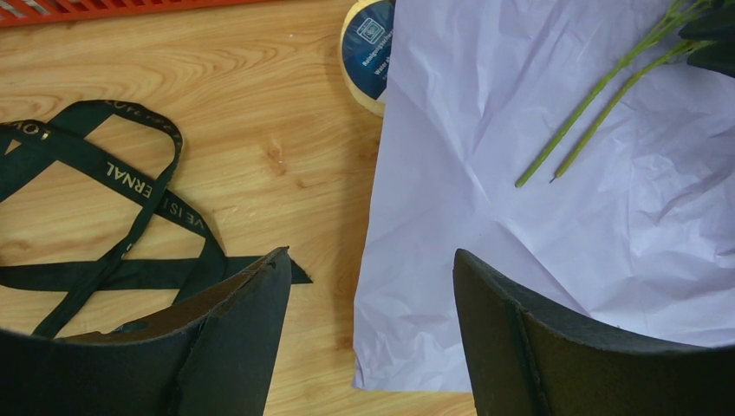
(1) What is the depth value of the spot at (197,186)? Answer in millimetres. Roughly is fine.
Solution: 317 mm.
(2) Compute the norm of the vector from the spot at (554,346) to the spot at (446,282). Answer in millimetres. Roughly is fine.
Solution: 249 mm.
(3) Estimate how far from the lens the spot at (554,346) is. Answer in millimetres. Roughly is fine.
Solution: 67 mm.
